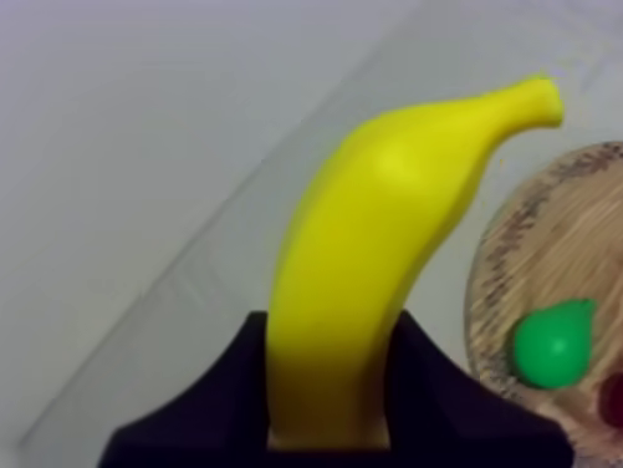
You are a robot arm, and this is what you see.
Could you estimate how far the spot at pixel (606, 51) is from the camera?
0.430 m.
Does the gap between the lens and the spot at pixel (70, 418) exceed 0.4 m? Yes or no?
Yes.
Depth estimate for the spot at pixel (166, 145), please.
0.440 m.
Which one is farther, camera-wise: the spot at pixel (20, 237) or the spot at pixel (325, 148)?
The spot at pixel (325, 148).
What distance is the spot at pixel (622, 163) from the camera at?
0.394 m.
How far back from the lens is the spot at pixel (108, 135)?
0.391 m.
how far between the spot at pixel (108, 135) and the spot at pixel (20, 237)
0.131 m.
